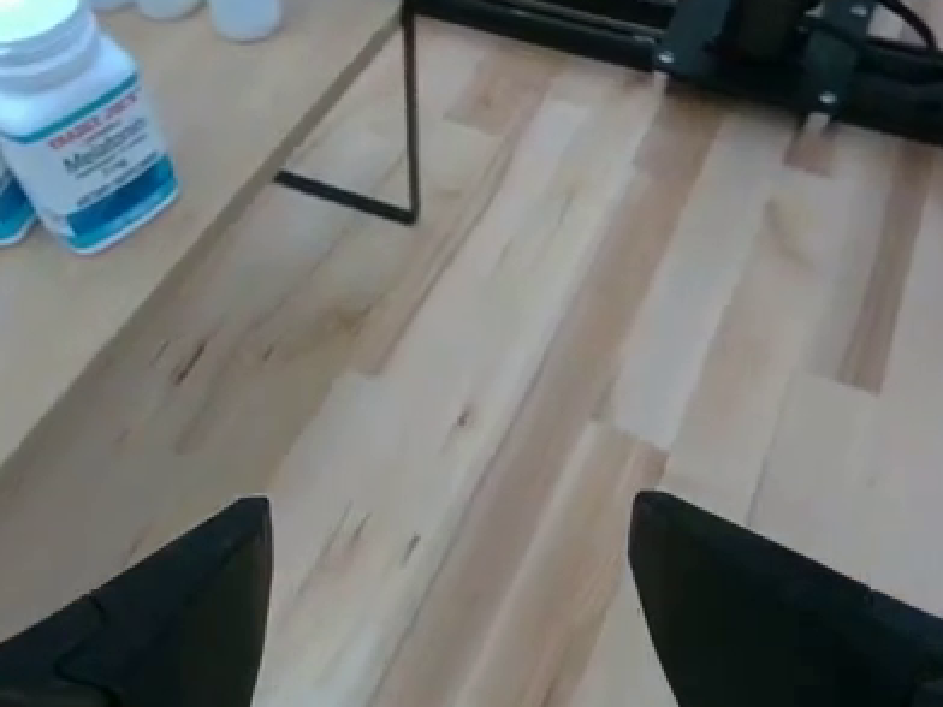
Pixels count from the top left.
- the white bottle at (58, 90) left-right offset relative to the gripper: left: 113 mm
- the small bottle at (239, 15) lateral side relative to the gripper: left
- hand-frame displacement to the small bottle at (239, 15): left: 74 mm; up: 98 mm; forward: 293 mm
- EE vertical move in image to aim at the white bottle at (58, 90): up
